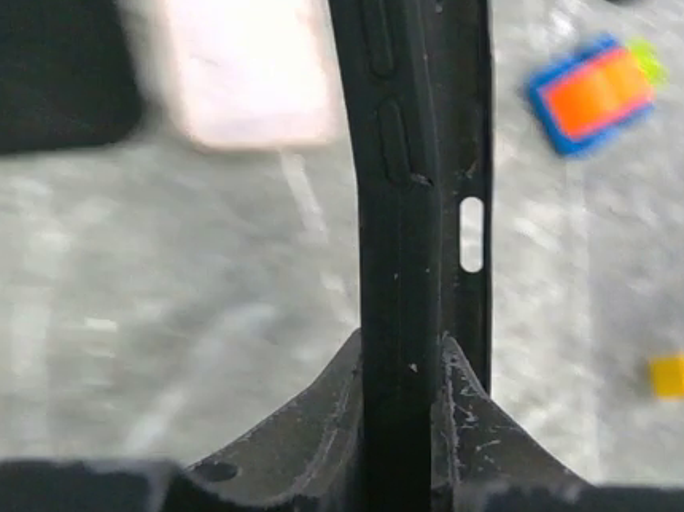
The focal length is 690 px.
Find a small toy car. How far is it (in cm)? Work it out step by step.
Position in the image: (592, 91)
Endpoints: (573, 54), (617, 131)
Apparent size = √((617 - 573)² + (131 - 54)²) = 89 px
Actual size ≈ 5.4 cm
Depth = focal length × actual size / apparent size = 690 × 5.4 / 89 = 41.9 cm
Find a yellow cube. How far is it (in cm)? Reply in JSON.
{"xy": [681, 377], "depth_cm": 42.7}
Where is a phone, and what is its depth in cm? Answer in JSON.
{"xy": [240, 24], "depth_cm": 31.1}
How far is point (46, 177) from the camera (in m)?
0.25
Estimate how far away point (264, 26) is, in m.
0.32
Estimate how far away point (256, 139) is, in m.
0.30
